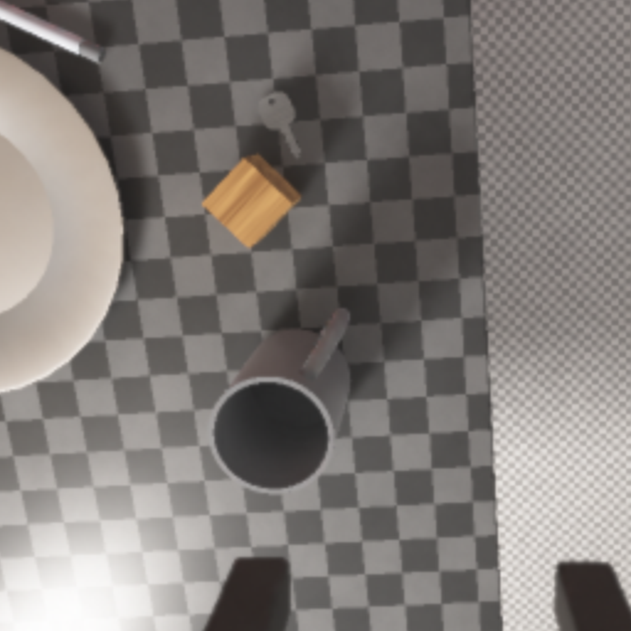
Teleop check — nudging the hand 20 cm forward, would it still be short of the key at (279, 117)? yes
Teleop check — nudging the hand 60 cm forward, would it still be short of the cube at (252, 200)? no
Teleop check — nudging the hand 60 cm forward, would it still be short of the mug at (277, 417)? no
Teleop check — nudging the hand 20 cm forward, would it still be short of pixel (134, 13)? yes
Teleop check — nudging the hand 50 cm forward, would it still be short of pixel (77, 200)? no
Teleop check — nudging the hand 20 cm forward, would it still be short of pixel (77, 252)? yes
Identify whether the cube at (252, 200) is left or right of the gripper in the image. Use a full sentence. Relative to the end effector, the cube at (252, 200) falls on the left.
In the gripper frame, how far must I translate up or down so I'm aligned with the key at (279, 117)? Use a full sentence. From the hand camera's perspective, the key at (279, 117) is offset from the gripper centerline by 8.0 cm up.
